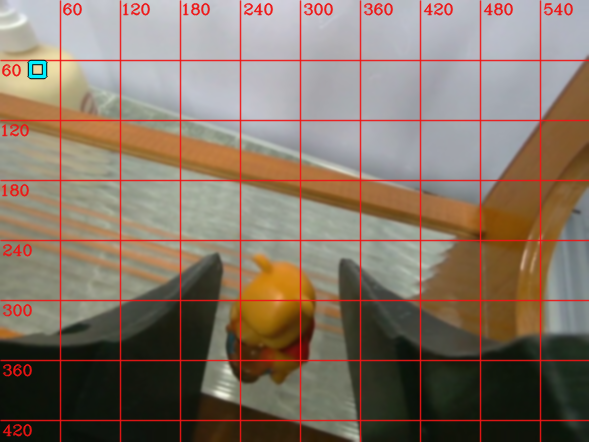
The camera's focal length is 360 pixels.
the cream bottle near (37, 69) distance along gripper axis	8 inches
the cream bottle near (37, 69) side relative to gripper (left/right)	left
